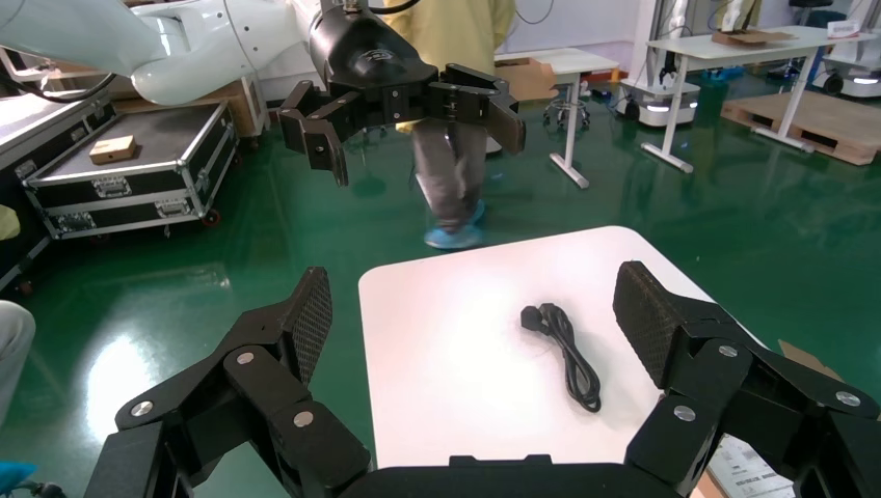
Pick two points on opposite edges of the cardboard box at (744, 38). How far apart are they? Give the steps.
Physical size ≈ 46.8 cm
Edge pixels: (712, 38), (793, 38)
Apparent size = 793 − 712 = 81 px
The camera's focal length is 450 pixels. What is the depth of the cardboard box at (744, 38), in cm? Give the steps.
Depth = focal length × physical size ÷ apparent size = 450 × 46.8 ÷ 81 = 260.0 cm
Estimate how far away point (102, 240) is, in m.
2.426
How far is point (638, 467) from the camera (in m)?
0.070
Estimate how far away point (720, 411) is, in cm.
8.0
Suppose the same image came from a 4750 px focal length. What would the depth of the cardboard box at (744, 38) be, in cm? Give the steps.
Depth = focal length × physical size ÷ apparent size = 4750 × 46.8 ÷ 81 = 2744.4 cm
